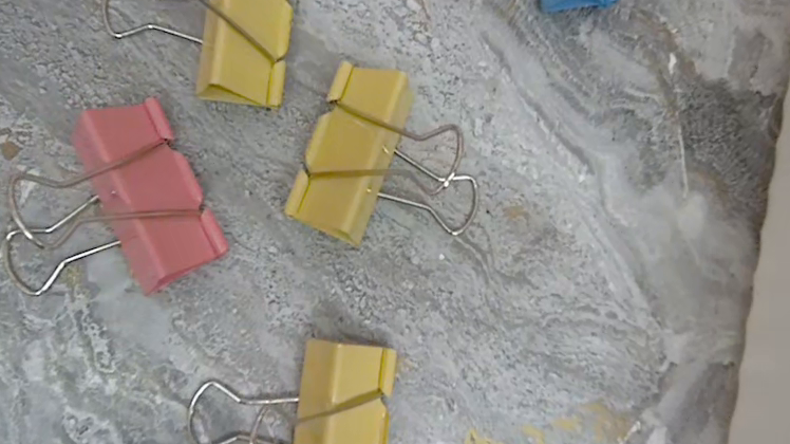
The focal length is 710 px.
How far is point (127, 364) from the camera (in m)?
0.212
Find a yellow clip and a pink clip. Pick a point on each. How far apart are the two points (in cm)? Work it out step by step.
Yellow clip: at (350, 374), depth ≈ 20.7 cm
Pink clip: at (146, 180), depth ≈ 20.5 cm
Offset across the image ≈ 7.9 cm
Depth offset = 20.7 - 20.5 = 0.2 cm
Distance = √(offset across the image² + depth offset²) = √(7.9² + 0.2²) = 7.9 cm
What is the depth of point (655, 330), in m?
0.243
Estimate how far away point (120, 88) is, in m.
0.221
